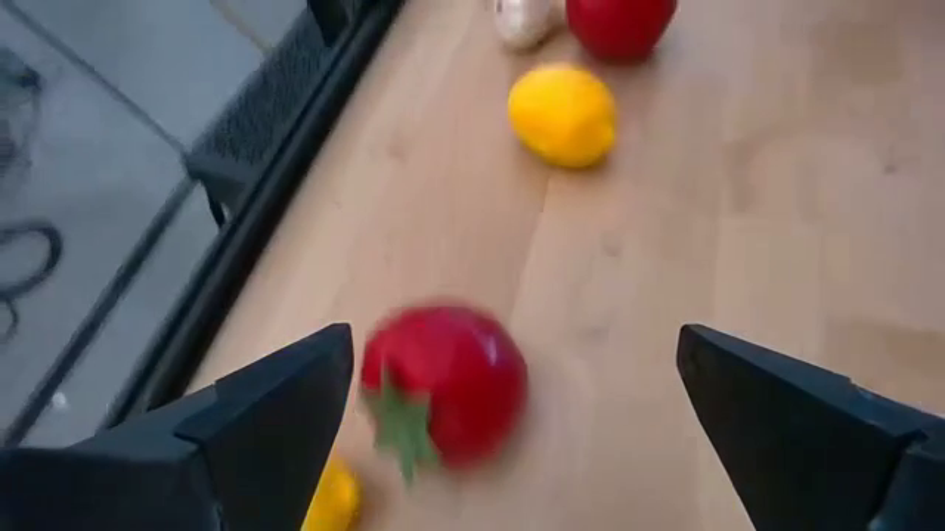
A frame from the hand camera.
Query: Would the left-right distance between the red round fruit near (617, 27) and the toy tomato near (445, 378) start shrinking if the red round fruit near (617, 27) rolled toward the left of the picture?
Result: Yes.
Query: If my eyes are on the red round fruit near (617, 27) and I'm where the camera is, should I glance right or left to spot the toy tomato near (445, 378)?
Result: Left.
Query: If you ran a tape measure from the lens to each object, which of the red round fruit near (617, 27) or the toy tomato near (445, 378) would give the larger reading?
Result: The red round fruit.
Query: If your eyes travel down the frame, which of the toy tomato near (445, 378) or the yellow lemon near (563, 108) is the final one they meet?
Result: The toy tomato.
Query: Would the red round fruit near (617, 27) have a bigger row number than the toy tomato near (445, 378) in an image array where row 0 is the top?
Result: No.
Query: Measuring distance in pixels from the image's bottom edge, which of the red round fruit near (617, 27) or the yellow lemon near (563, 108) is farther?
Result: The red round fruit.
